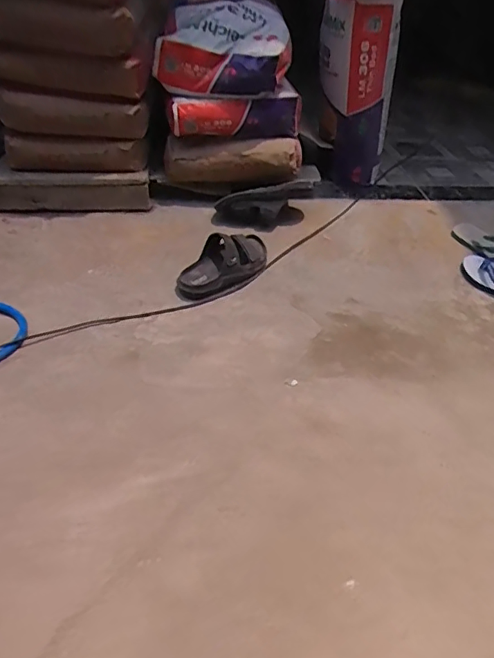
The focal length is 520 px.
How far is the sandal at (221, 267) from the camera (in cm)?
131.0
